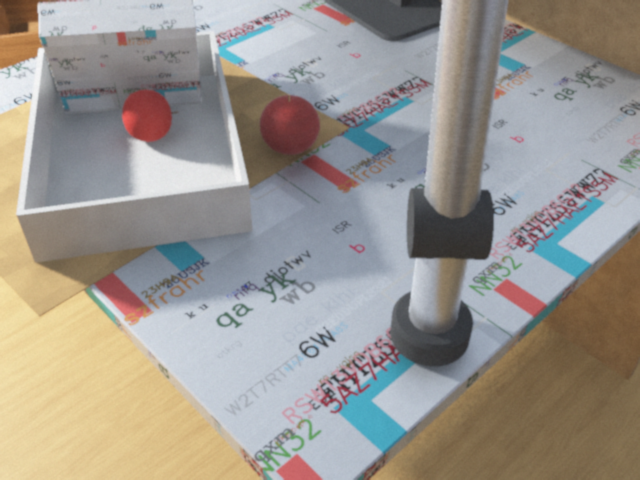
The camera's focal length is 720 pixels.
Find the depth of pixel [311, 109]. [mm] Format: JSON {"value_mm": 968}
Find the depth of pixel [497, 224]. [mm] Format: JSON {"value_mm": 902}
distance from camera to the box at [120, 51], in mm? Format: JSON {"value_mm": 962}
Let me know the depth of pixel [168, 90]. [mm] Format: JSON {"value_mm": 1051}
Out of pixel [409, 299] and pixel [41, 54], which one is the farther away? Format: JSON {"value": "pixel [41, 54]"}
Taking 700 mm as the threshold, is pixel [169, 75] beyond it from the camera? Format: JSON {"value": true}
